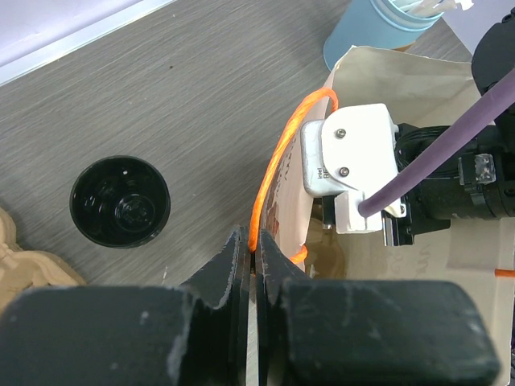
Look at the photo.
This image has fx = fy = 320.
Treated as a south-up map, would the light-blue cup at (374,23) lie to the south of the black cup at (121,196)?
[a] no
[b] yes

[b] yes

From the camera's view, can you rule out the light-blue cup at (374,23) being to the right of the black cup at (121,196)?
[a] no
[b] yes

[a] no

Should someone behind the camera, looking the same way, grab the black cup at (121,196) with their right or left hand to avoid reaching across their body?
[a] right
[b] left

[b] left

As the wrist camera sees it, which direction, left or right, takes the gripper away from contact with the light-blue cup at (374,23)?
[a] right
[b] left

[b] left

